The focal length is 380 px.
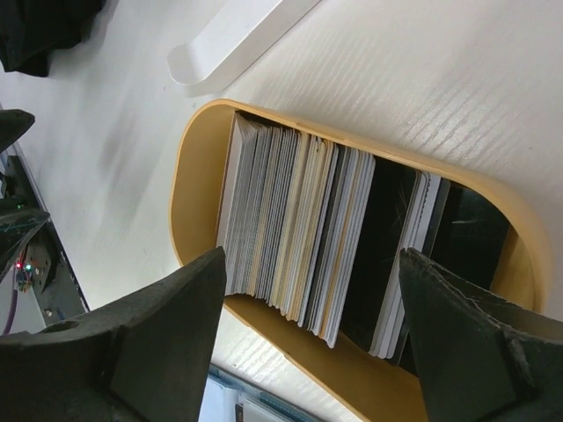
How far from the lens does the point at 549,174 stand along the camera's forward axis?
133mm

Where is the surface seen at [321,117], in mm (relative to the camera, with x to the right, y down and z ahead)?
(22, -50, 204)

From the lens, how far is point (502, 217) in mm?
134

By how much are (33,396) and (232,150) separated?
142mm

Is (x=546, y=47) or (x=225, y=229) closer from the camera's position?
(x=546, y=47)

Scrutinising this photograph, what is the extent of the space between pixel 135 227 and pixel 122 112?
0.105 m

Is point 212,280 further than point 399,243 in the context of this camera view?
No

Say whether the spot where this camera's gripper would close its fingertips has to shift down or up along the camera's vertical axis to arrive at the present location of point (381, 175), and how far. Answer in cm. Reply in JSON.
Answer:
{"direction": "up", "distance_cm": 3.2}

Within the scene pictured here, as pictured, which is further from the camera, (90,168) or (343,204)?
(90,168)

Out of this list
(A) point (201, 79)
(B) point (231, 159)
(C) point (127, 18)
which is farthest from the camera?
(C) point (127, 18)

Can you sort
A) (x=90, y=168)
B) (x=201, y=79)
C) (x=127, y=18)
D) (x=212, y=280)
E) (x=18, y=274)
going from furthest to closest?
1. (x=18, y=274)
2. (x=90, y=168)
3. (x=127, y=18)
4. (x=201, y=79)
5. (x=212, y=280)

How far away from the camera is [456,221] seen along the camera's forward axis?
145mm

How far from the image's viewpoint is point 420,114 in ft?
0.544

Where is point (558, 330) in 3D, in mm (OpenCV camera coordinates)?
(52, 22, 66)

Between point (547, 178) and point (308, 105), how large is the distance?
123mm

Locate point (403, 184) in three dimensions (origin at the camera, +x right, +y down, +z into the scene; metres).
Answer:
(0.050, -0.011, 0.152)

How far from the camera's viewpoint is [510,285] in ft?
0.442

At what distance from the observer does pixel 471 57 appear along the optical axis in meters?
0.150

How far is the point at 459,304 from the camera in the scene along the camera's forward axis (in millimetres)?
86

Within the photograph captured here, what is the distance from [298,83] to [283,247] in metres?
0.096

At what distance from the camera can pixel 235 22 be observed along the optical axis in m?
0.217

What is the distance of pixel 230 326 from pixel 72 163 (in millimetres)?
291

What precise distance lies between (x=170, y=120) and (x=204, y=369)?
0.226 metres

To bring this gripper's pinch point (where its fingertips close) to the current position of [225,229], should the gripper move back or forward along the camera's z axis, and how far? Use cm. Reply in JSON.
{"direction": "forward", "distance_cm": 4.3}

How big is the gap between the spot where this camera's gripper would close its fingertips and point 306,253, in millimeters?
21

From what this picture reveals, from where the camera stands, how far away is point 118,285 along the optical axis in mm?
382

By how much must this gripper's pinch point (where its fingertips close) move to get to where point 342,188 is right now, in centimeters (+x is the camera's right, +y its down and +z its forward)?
(1.3, -2.7, 0.7)
